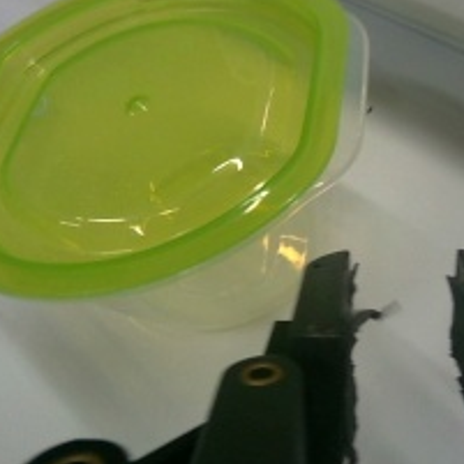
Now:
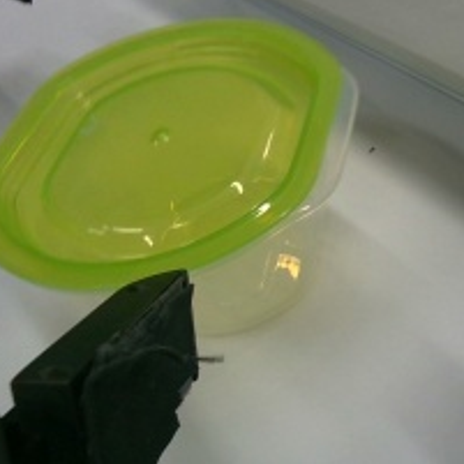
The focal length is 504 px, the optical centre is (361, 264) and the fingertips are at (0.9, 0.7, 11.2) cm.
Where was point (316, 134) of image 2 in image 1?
[326, 94]
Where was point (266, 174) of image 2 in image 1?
[269, 144]
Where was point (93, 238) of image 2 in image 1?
[67, 233]
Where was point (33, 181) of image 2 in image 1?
out of view
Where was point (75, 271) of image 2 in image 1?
[50, 274]
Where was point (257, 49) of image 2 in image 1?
out of view
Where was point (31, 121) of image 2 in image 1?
out of view
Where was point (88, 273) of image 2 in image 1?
[68, 276]
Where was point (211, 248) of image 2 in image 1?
[217, 235]
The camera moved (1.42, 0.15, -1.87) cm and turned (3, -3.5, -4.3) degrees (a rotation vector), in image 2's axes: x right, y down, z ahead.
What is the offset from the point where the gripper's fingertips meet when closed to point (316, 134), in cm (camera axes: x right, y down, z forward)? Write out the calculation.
Same point in image 1: (326, 94)
Lens distortion: small
Without the rotation = (326, 94) rotated by (-3, 3.5, 4.3) degrees = (369, 122)
Shift in x = 369 - 316 = 53 px
Pixels from centre = 369 - 361 = 8 px
Depth = (focal length × move right - pixels from centre × move ahead) / shift = (504 × 1.42 - 8 × (-1.87)) / 53 = (715.68 - (-14.96)) / 53 = 730.64 / 53 = 13.8 cm
Right of the camera = (x - centre x) × depth / focal length = (316 - 361) × 13.8 / 504 = -1.2 cm
Down from the camera = (y - centre y) × depth / focal length = (134 - 264) × 13.8 / 504 = -3.6 cm
Offset = (right, down, depth) - fingertips = (-1.2, -3.6, 13.8) - (0.9, 0.7, 11.2) = (-2.1, -4.3, 2.6) cm
Between the fingers? no
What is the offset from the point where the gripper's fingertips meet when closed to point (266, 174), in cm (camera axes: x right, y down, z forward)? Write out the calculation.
Same point in image 1: (269, 144)
Lens distortion: small
Without the rotation = (269, 144) rotated by (-3, 3.5, 4.3) degrees = (309, 167)
Shift in x = 309 - 266 = 43 px
Pixels from centre = 309 - 361 = -52 px
Depth = (focal length × move right - pixels from centre × move ahead) / shift = (504 × 1.42 - (-52) × (-1.87)) / 43 = (715.68 - 97.24) / 43 = 618.44 / 43 = 14.4 cm
Right of the camera = (x - centre x) × depth / focal length = (266 - 361) × 14.4 / 504 = -2.7 cm
Down from the camera = (y - centre y) × depth / focal length = (174 - 264) × 14.4 / 504 = -2.6 cm
Offset = (right, down, depth) - fingertips = (-2.7, -2.6, 14.4) - (0.9, 0.7, 11.2) = (-3.6, -3.3, 3.2) cm
Between the fingers? no
